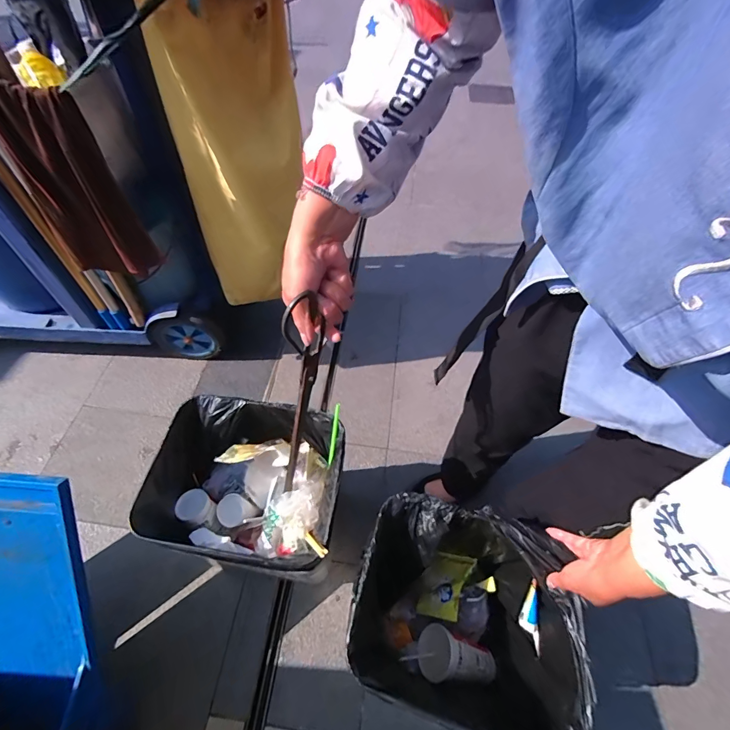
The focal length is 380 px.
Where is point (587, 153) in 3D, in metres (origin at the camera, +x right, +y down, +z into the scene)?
(0.140, -0.133, 0.242)

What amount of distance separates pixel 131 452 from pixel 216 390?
0.28 meters

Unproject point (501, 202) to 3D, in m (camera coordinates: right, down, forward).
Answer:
(0.559, -0.670, 1.570)

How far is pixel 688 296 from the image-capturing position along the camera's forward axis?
0.614 ft

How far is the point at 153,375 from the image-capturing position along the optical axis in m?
1.18

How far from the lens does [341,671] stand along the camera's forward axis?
78.9 cm

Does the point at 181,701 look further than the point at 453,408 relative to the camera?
No

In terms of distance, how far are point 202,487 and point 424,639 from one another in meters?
0.52

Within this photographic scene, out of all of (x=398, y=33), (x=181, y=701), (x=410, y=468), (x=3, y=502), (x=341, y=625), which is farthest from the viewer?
(x=410, y=468)

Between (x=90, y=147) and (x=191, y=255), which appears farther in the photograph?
(x=191, y=255)

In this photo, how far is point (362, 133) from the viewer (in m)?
0.34

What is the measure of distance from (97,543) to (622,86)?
119.9cm

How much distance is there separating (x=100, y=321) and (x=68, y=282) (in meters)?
0.15

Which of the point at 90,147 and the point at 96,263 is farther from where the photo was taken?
the point at 96,263

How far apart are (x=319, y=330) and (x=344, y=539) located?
0.65m

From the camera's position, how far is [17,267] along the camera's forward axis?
109.3 cm

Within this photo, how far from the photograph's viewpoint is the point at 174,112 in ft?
2.12

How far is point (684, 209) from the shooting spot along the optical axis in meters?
0.17

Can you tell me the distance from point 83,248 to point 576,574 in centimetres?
109.6

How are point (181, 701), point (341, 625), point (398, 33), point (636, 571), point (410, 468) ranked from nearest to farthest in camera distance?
point (398, 33), point (636, 571), point (181, 701), point (341, 625), point (410, 468)

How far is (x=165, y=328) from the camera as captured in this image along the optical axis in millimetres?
1097

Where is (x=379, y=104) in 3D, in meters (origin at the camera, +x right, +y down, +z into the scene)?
(0.012, -0.229, 0.333)

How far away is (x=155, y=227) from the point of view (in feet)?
3.12
